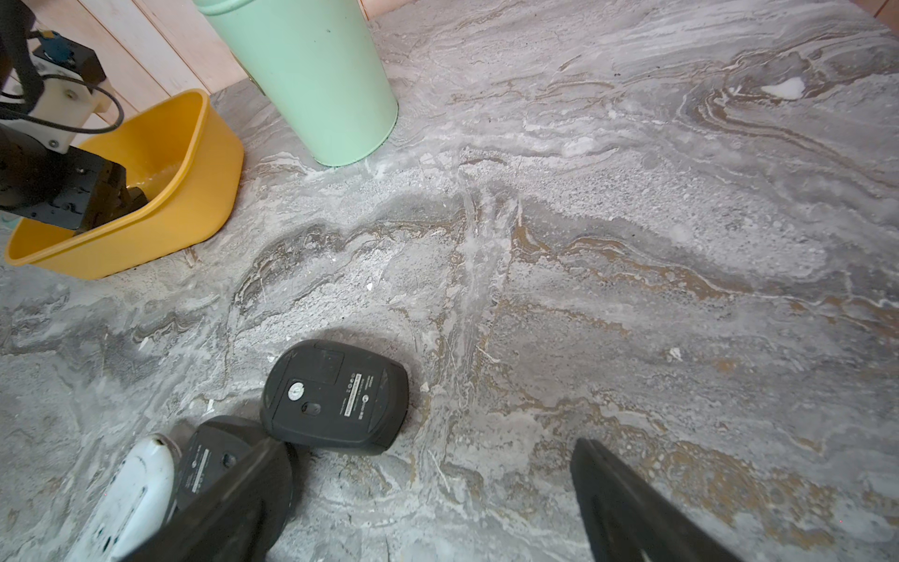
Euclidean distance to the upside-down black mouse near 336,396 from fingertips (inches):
5
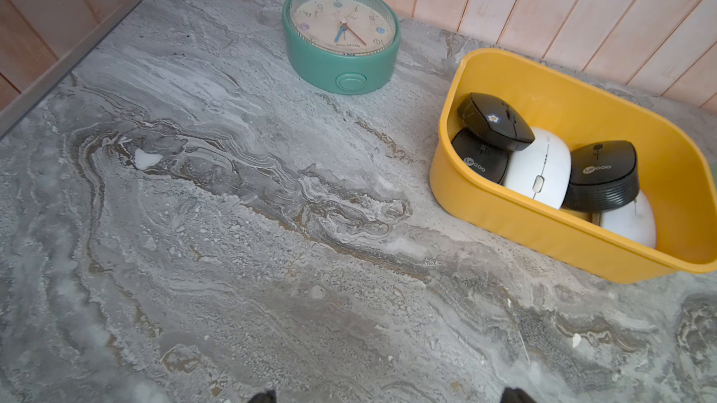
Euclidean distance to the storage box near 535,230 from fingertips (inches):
7
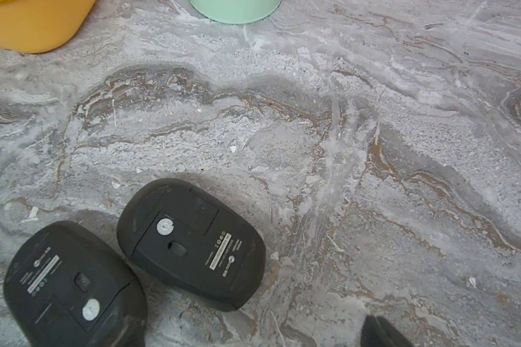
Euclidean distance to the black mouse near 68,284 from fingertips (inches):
5
